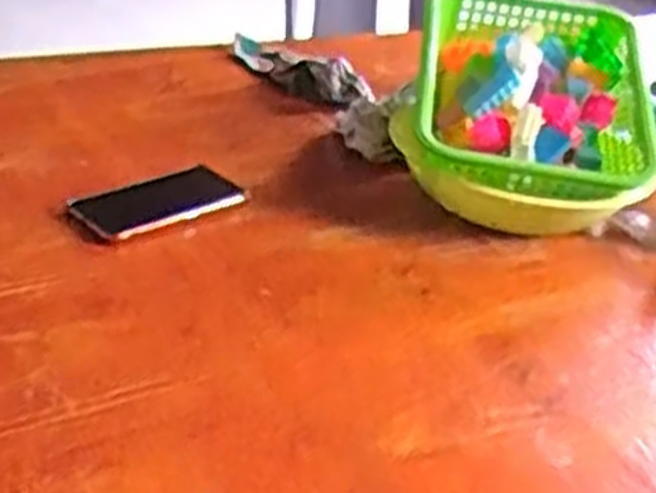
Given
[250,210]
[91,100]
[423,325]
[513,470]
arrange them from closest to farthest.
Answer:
[513,470]
[423,325]
[250,210]
[91,100]

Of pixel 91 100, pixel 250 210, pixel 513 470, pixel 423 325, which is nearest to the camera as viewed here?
pixel 513 470

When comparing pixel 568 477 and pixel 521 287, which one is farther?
pixel 521 287

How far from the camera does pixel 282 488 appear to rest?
0.662 metres

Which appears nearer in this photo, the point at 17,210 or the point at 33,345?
the point at 33,345

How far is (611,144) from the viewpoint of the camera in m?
1.089

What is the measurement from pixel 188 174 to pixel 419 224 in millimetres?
232

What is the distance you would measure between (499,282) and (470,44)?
0.355m

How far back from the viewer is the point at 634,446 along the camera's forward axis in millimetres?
766

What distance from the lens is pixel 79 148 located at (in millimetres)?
1057

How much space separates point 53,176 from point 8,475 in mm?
434

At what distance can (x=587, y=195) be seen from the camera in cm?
99.3

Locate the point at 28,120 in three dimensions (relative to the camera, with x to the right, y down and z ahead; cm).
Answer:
(-32.1, -13.6, 109.7)

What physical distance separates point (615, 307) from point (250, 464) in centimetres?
40.8

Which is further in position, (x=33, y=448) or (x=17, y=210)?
(x=17, y=210)

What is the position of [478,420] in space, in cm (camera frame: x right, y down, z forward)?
(10.6, 12.4, 76.0)

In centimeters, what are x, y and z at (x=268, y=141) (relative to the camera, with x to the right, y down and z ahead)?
(-6.7, -11.8, 117.7)

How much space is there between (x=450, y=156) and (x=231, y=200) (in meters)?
0.210

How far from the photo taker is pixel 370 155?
1.149 m

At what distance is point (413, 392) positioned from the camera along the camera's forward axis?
77.5 cm

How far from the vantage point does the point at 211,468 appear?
66.6 centimetres

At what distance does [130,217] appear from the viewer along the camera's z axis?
94.8 centimetres

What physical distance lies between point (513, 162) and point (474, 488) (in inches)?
15.03
